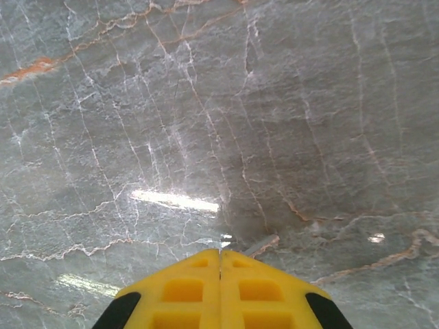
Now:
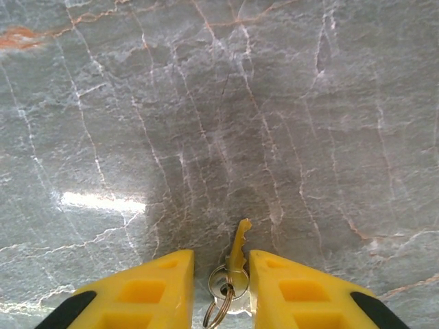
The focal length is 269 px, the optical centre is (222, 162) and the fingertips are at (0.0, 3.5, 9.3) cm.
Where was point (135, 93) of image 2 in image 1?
[115, 98]
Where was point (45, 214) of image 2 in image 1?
[63, 189]
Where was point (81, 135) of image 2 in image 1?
[82, 130]
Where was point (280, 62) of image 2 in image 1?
[216, 67]
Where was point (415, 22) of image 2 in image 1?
[328, 23]
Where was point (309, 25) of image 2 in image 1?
[236, 35]
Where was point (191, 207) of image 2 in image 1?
[159, 186]
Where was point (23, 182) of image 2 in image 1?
[49, 165]
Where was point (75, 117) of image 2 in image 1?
[78, 117]
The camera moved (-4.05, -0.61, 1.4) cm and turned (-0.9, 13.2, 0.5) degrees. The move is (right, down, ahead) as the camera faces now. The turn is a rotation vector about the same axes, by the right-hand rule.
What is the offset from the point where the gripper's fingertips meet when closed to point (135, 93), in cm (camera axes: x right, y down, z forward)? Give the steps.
Same point in image 1: (115, 98)
Lens distortion: small
Corrected for the turn = (115, 98) rotated by (0.9, -13.2, -0.5) degrees = (33, 86)
Disparity in x = 33 - 135 = -102 px
Pixels from centre = 33 - 222 = -189 px
Depth = (focal length * move right - pixels from centre * move ahead) / disparity = (269 * (-4.05) - (-189) * 1.4) / (-102) = (-1089.45 - (-264.6)) / (-102) = -824.85 / (-102) = 8.1 cm
Right of the camera = (x - centre x) * depth / focal length = (135 - 222) * 8.1 / 269 = -2.6 cm
Down from the camera = (y - centre y) * depth / focal length = (93 - 162) * 8.1 / 269 = -2.1 cm
From the fingertips = (right, down, depth) - fingertips = (-2.6, -2.1, 8.1) - (0.0, 3.5, 9.3) = (-2.6, -5.6, -1.2) cm
Between the fingers? no
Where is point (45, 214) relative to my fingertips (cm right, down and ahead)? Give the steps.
Same point in image 1: (63, 189)
Lens distortion: small
Corrected for the turn = (63, 189) rotated by (0.9, -13.2, -0.5) degrees = (-35, 191)
Disparity in x = -35 - 45 = -80 px
Pixels from centre = -35 - 222 = -257 px
Depth = (focal length * move right - pixels from centre * move ahead) / disparity = (269 * (-4.05) - (-257) * 1.4) / (-80) = (-1089.45 - (-359.8)) / (-80) = -729.65 / (-80) = 9.1 cm
Right of the camera = (x - centre x) * depth / focal length = (45 - 222) * 9.1 / 269 = -6.0 cm
Down from the camera = (y - centre y) * depth / focal length = (214 - 162) * 9.1 / 269 = 1.8 cm
From the fingertips = (right, down, depth) - fingertips = (-6.0, 1.8, 9.1) - (0.0, 3.5, 9.3) = (-6.0, -1.7, -0.2) cm
Between the fingers? no
